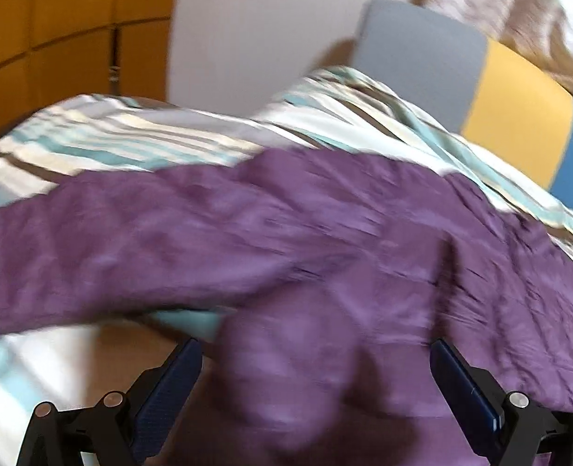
<question>Can you see the jacket? Return a boolean.</question>
<answer>true</answer>
